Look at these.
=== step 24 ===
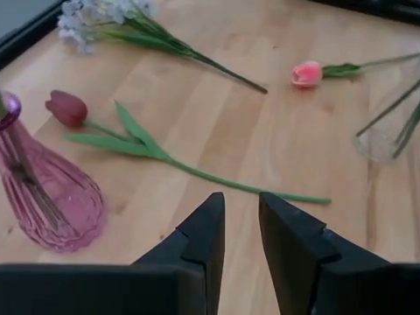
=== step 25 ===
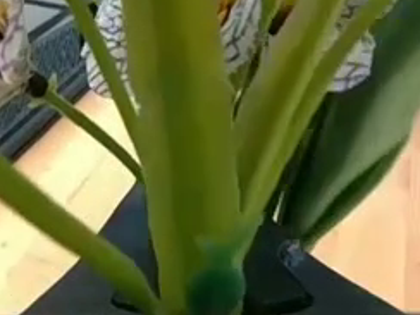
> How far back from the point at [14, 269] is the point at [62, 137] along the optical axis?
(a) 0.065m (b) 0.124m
b
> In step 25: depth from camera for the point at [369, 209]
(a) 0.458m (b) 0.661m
a
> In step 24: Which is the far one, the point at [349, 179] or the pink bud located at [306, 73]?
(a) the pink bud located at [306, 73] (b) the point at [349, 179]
a
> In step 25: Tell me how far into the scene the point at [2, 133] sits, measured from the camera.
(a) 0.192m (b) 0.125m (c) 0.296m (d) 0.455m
d
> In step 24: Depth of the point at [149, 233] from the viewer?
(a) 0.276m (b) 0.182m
a
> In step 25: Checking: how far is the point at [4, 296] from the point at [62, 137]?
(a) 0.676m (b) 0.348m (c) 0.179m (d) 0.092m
c
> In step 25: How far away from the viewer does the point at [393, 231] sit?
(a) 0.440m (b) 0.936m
a
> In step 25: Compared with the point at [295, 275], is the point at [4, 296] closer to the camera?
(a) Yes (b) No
b
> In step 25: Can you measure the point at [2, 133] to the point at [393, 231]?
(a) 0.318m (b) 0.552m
a
